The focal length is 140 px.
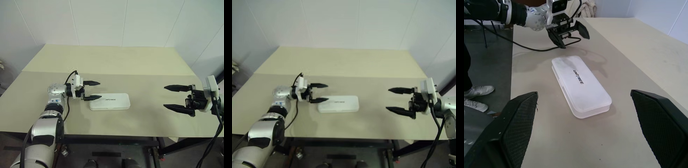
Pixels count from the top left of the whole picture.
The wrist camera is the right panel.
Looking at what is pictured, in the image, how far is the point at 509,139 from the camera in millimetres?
60

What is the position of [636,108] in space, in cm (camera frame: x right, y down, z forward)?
(4.3, 1.7, 9.6)

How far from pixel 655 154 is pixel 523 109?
0.245 feet

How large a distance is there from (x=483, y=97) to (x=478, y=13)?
1.05m

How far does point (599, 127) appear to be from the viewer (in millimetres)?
280

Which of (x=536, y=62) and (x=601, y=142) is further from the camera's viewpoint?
(x=536, y=62)

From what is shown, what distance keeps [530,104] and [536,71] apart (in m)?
0.33

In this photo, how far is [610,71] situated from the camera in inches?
16.95

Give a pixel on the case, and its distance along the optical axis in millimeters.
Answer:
(581,86), 333 millimeters

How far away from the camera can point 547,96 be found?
1.096 ft

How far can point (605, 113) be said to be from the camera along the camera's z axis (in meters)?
0.31

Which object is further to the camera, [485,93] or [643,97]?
[485,93]

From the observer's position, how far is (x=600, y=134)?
0.873 feet

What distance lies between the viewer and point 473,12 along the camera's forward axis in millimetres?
304

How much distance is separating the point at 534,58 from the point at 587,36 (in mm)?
180

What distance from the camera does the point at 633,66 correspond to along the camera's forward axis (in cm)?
47.6

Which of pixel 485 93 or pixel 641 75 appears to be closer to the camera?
pixel 641 75

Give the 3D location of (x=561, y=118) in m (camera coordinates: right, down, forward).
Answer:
(-0.028, 0.072, 0.288)
